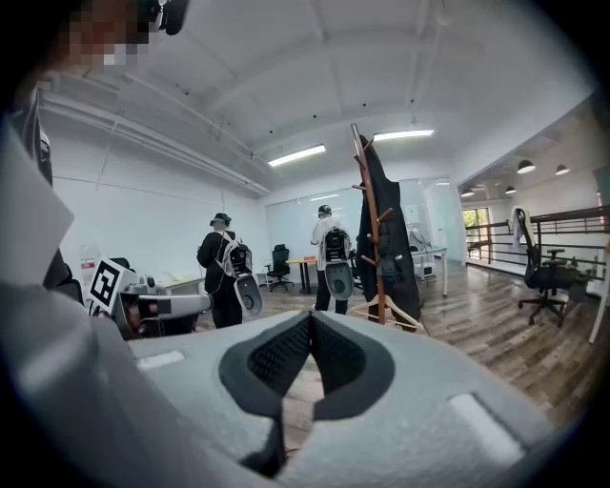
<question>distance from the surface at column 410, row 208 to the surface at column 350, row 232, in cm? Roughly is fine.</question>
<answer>164 centimeters</answer>
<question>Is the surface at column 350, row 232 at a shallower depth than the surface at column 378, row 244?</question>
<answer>Nope</answer>
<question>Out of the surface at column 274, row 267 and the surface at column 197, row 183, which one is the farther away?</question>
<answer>The surface at column 274, row 267</answer>
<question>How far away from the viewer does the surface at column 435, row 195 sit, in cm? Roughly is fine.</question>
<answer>286 centimeters</answer>
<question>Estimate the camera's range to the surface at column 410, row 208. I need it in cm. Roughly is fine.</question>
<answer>306 centimeters</answer>
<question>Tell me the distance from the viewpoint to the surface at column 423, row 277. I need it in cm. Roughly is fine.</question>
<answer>265 centimeters</answer>
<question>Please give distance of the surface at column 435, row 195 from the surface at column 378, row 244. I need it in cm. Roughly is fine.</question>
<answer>385 centimeters</answer>
